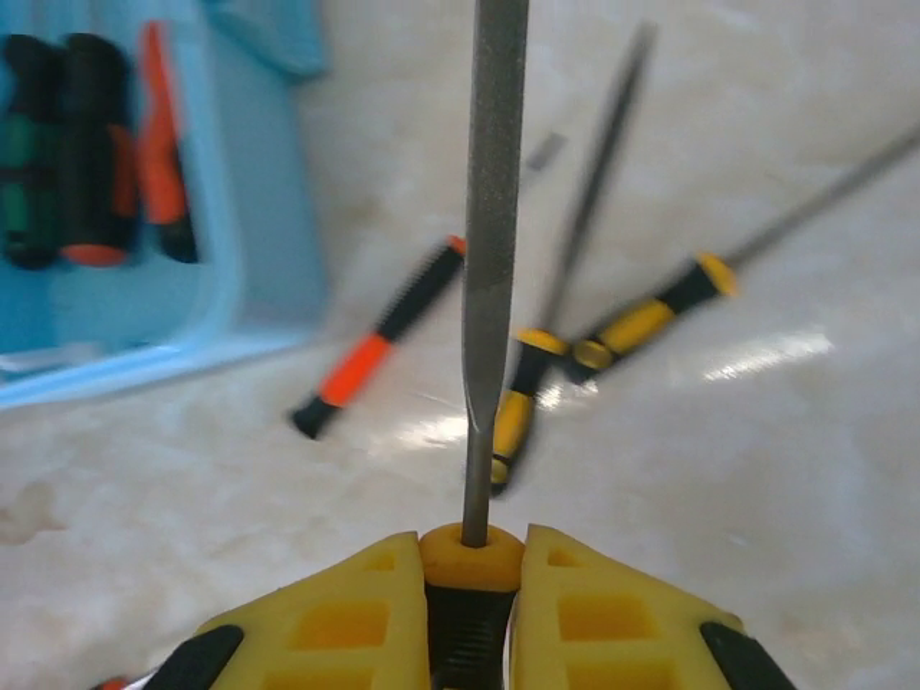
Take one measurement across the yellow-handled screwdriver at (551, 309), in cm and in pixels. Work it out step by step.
Actual size ≈ 15.4 cm
Opposite edges: (499, 493), (618, 74)
Apparent size = √((618 − 499)² + (493 − 74)²) = 436 px
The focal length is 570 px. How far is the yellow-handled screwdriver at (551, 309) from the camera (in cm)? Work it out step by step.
Distance from the camera = focal length × actual size / apparent size = 570 × 15.4 / 436 = 20.1 cm
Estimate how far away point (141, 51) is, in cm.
22.7
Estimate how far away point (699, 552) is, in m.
0.19
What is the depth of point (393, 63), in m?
0.22
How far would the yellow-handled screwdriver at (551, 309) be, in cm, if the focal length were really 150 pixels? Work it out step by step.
Distance from the camera = focal length × actual size / apparent size = 150 × 15.4 / 436 = 5.3 cm
